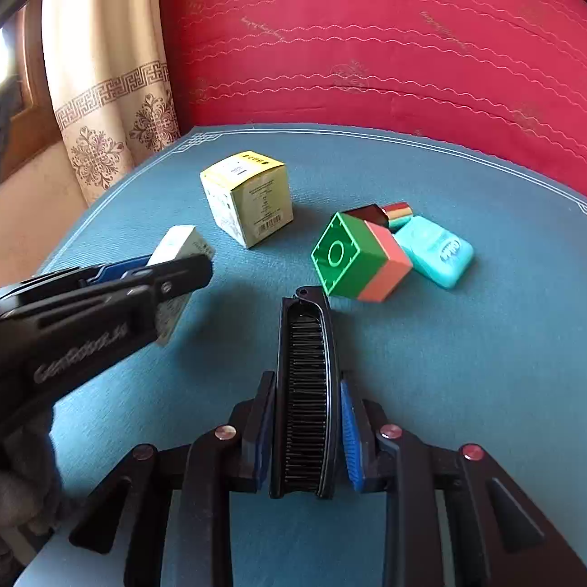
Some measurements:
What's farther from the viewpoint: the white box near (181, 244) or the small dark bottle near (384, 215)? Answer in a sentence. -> Between the white box near (181, 244) and the small dark bottle near (384, 215), the object deeper in the scene is the small dark bottle.
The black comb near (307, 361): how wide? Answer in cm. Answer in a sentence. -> To fit around the black comb near (307, 361), the fingers should spread 2.6 cm.
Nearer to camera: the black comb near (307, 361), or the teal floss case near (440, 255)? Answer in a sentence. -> Between the teal floss case near (440, 255) and the black comb near (307, 361), the nearer to the camera turns out to be the black comb.
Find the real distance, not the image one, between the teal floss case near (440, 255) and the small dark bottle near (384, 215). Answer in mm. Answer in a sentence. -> The Euclidean distance from the teal floss case near (440, 255) to the small dark bottle near (384, 215) measures 48 mm.
